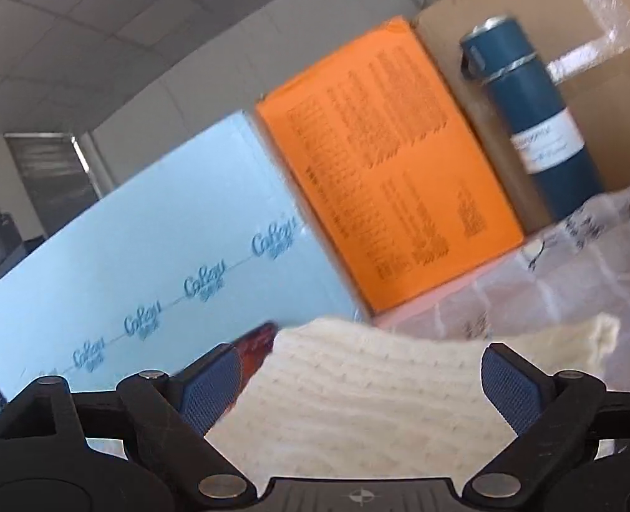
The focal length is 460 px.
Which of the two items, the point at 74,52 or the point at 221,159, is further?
the point at 74,52

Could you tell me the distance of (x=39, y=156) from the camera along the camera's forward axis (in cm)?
345.4

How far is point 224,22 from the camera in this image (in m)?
3.639

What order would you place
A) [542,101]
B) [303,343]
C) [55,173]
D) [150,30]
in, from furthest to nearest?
[55,173]
[150,30]
[542,101]
[303,343]

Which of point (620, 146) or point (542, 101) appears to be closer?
point (542, 101)

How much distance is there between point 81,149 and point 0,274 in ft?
13.540

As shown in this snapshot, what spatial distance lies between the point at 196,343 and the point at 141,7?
3034 mm

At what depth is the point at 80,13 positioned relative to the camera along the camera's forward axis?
2336 millimetres

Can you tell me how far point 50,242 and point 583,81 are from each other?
24.06 inches

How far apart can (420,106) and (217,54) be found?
387.0 centimetres

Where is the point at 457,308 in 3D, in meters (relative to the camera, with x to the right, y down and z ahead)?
(0.124, 0.046, 0.392)

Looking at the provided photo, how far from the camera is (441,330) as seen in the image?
37.9 centimetres

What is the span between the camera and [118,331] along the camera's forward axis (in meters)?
0.484

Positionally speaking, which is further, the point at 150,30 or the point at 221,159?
the point at 150,30

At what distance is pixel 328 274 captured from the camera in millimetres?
483

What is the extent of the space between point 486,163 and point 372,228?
0.471 feet

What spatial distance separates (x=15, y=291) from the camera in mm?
481

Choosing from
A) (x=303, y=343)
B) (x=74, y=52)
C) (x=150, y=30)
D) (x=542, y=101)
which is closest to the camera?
(x=303, y=343)

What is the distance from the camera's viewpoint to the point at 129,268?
47.8 cm

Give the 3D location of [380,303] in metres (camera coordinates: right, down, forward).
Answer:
(0.075, 0.055, 0.534)

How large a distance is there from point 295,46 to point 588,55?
3709mm

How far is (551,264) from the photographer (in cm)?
35.5

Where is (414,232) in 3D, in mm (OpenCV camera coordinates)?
(108, -26, 502)
